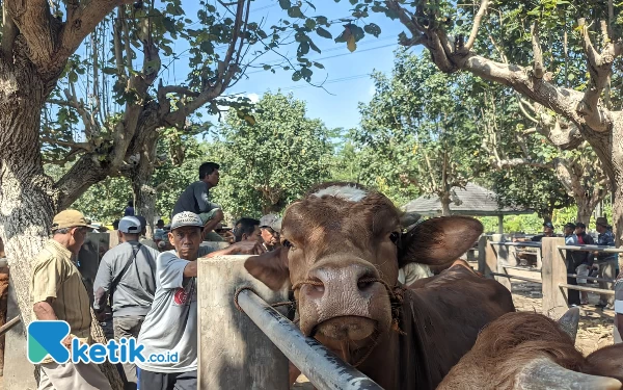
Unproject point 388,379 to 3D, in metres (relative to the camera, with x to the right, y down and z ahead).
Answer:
(0.36, 0.85, 2.44)

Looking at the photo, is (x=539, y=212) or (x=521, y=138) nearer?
(x=521, y=138)

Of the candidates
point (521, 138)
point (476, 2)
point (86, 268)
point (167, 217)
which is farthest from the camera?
point (167, 217)

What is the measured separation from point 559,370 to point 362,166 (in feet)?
80.1

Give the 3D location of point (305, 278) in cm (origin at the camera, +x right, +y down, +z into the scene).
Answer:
(-2, 35, 221)

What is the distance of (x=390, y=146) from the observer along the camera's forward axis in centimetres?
2214

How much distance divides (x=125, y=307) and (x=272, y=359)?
3.83 meters

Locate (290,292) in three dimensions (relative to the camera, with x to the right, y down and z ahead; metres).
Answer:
(-0.11, 0.50, 2.71)

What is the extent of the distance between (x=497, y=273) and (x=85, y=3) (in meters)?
8.97

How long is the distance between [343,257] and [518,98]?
15.2 meters

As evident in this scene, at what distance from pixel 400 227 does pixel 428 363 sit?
742mm

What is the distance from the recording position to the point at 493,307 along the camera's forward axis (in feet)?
13.0

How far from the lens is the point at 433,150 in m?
20.8

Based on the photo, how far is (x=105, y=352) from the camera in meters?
5.20

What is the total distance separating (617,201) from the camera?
8.00 m

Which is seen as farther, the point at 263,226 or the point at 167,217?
the point at 167,217

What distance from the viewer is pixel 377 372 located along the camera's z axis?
2414 mm

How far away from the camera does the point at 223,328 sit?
246cm

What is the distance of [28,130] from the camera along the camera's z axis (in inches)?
216

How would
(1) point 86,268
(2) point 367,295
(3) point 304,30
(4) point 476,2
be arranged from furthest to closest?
(4) point 476,2 → (1) point 86,268 → (3) point 304,30 → (2) point 367,295

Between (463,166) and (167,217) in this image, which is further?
(167,217)

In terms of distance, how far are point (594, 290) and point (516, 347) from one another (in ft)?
27.1

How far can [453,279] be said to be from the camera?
444 centimetres
